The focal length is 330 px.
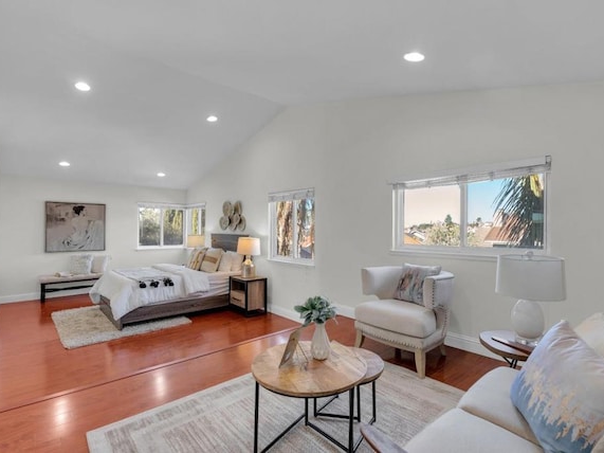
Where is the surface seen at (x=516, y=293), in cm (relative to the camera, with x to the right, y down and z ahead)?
(136, 43, 210)

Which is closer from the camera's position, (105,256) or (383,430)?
(383,430)

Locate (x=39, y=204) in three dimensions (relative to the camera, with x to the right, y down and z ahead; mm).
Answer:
(-4703, -389, 6042)

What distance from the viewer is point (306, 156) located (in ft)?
15.3

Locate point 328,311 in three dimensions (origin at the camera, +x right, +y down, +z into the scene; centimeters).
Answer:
(16, 50, 197)

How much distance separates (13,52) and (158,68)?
3.94 ft

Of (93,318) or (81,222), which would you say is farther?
(81,222)

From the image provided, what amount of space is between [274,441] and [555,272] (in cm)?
197

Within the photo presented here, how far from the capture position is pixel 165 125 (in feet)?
15.5

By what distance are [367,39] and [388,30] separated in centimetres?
20

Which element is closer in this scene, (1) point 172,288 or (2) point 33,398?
(2) point 33,398

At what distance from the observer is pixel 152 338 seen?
13.0 ft

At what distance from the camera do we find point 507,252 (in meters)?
3.03

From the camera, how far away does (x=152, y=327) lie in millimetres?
4326

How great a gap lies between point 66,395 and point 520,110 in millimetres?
4347

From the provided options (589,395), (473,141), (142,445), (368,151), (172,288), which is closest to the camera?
(589,395)

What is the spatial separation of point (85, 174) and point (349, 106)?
5012 mm

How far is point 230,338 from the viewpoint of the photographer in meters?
3.99

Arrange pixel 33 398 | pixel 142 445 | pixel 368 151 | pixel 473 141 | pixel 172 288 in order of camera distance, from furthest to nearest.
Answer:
1. pixel 172 288
2. pixel 368 151
3. pixel 473 141
4. pixel 33 398
5. pixel 142 445

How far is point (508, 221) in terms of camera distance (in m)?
3.08

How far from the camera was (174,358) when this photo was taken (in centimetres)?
333

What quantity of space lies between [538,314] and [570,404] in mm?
1213

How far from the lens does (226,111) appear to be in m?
4.56
